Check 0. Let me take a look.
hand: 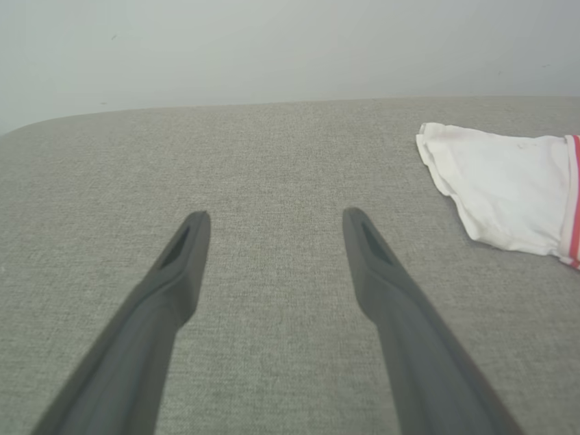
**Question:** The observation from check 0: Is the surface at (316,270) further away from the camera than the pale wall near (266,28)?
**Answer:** No

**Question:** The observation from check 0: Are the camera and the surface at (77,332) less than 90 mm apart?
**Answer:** No

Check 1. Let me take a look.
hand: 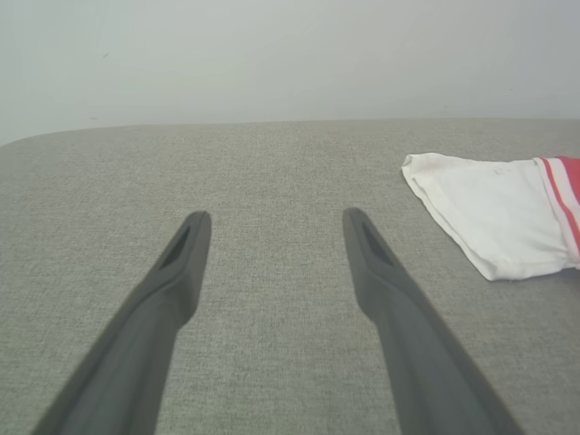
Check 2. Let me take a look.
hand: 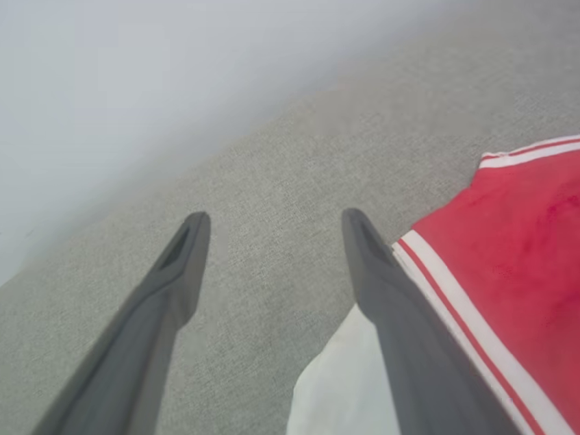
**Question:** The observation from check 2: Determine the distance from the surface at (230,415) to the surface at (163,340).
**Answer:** Around 158 mm

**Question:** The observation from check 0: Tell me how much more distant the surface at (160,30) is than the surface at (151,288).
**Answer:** Around 426 mm

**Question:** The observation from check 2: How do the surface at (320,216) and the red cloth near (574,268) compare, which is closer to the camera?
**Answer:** The red cloth near (574,268)

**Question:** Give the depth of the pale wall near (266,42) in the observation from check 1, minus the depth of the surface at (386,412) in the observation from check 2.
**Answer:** 336 mm

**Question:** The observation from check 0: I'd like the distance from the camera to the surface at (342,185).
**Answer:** Around 239 mm

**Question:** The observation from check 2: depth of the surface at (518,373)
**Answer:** Around 165 mm

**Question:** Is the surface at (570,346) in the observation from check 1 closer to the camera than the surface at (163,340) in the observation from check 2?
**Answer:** No

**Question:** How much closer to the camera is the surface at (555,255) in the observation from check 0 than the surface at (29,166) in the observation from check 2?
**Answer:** 235 mm

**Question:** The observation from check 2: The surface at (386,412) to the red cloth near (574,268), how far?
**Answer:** Around 129 mm

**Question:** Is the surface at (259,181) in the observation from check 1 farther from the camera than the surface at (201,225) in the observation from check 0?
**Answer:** Yes

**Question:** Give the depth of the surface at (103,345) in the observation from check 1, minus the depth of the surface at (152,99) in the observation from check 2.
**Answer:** -355 mm

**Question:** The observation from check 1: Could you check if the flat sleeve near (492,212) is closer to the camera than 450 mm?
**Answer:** Yes

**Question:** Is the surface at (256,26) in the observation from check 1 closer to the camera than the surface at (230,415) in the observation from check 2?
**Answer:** No

